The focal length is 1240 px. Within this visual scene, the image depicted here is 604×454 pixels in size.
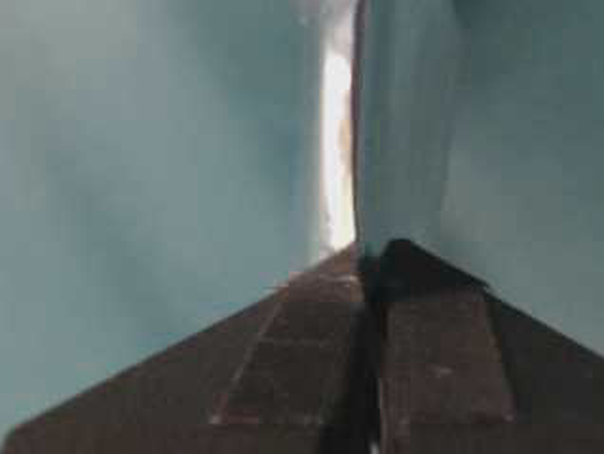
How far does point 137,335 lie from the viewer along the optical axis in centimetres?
33.6

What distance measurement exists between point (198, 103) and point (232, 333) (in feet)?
0.692

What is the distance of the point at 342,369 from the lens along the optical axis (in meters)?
0.107

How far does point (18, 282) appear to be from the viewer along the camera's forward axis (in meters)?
0.345

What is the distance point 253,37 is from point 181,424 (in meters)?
0.229

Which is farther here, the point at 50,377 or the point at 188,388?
the point at 50,377

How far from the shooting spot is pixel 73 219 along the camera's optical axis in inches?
13.25

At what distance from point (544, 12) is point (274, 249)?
9.1 cm

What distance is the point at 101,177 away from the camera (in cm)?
33.2

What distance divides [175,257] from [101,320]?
28mm

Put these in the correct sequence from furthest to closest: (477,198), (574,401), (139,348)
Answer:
(139,348) → (477,198) → (574,401)

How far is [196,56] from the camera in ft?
1.046

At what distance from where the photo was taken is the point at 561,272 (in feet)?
0.973

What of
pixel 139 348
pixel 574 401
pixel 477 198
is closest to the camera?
pixel 574 401

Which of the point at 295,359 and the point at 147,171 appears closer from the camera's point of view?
the point at 295,359

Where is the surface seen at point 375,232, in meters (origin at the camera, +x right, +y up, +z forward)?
(0.008, -0.001, 0.139)

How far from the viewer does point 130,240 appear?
13.09 inches

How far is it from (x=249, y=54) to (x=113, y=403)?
0.225 m

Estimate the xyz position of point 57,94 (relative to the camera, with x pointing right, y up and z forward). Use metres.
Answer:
(-0.064, 0.035, 0.333)

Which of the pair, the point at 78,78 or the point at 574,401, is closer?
the point at 574,401

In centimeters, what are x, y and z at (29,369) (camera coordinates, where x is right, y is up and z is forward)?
(-7.5, -3.9, 34.7)

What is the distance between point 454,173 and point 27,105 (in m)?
0.118

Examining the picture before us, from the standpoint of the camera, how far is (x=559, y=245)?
296 mm
